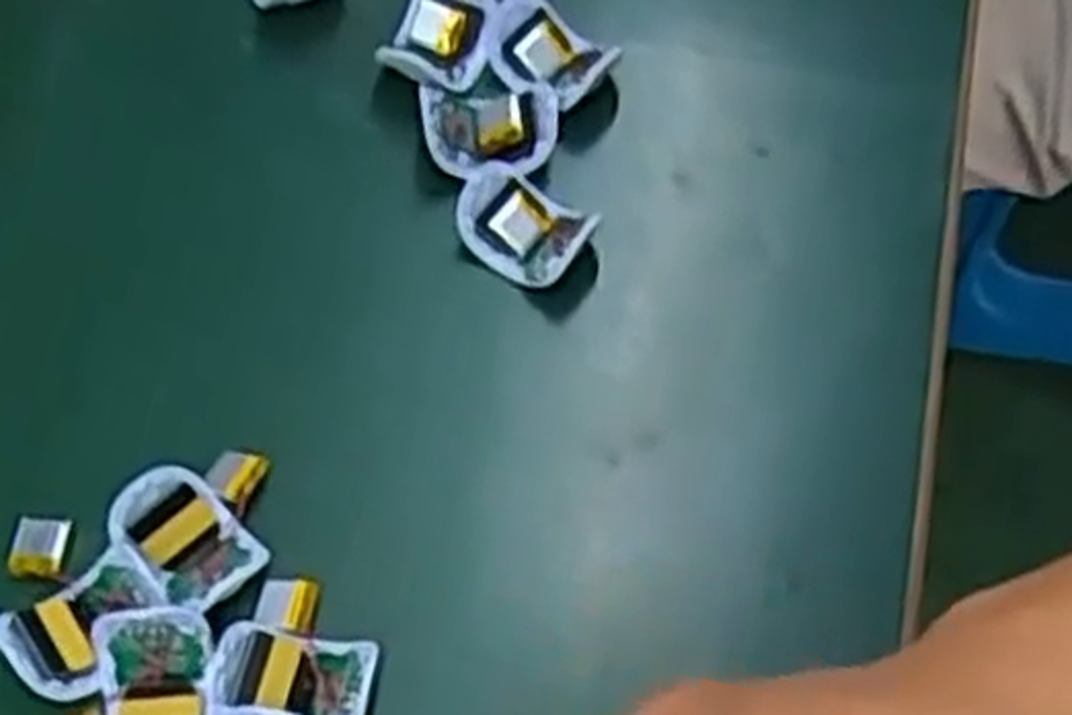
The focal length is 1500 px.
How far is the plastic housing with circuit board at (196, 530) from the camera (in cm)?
41.2
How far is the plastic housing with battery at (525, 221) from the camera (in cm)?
46.6
